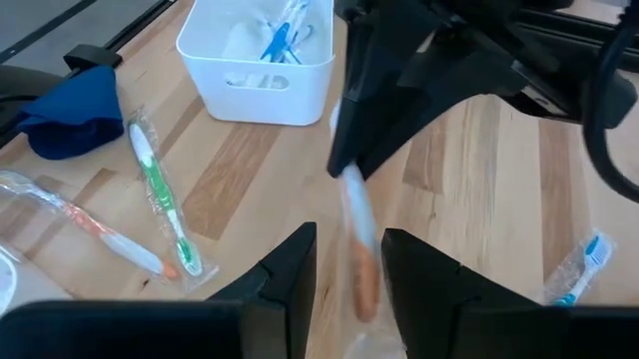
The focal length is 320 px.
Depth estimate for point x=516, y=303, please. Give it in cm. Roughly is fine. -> 6cm, roughly.
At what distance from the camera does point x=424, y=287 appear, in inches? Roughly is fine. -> Roughly 3in from the viewpoint.
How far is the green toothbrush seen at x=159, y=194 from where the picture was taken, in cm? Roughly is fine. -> Approximately 28cm.
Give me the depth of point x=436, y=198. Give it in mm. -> Estimated at 302mm.
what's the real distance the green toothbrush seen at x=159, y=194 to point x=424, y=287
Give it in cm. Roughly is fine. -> About 27cm, straight-line.
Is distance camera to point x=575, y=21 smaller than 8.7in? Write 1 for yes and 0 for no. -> 0
